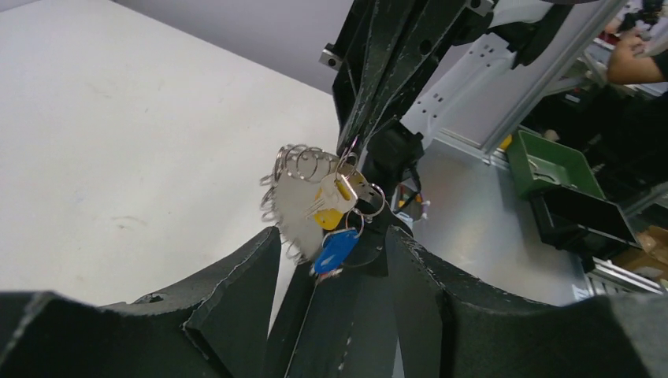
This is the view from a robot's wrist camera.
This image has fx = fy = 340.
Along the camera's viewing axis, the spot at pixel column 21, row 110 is 50.9 cm out.
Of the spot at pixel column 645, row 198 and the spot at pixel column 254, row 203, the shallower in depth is the spot at pixel column 254, row 203.
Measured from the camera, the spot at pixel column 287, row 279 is 47.2 cm away.
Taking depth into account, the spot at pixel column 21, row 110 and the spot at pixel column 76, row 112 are 6.7 cm apart.
